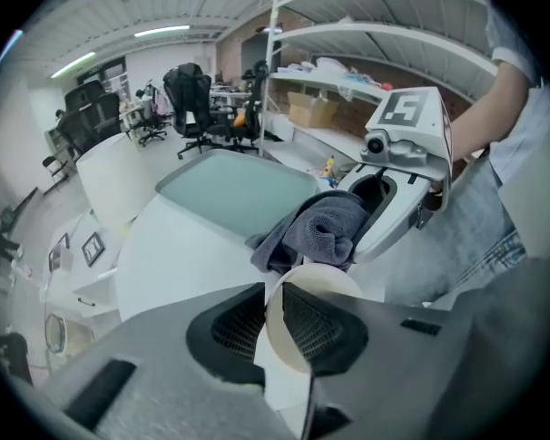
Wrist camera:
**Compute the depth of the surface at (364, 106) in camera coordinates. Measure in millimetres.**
Approximately 1016 millimetres.

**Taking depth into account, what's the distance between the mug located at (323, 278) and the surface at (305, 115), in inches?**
Approximately 46.1 inches.

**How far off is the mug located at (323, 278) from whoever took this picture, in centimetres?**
Approximately 12.2 centimetres.

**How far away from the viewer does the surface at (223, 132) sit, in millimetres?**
Approximately 1249 millimetres.

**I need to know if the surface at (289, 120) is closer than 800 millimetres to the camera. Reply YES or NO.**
NO.

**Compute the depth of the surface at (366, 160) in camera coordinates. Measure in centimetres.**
Approximately 14.3 centimetres.

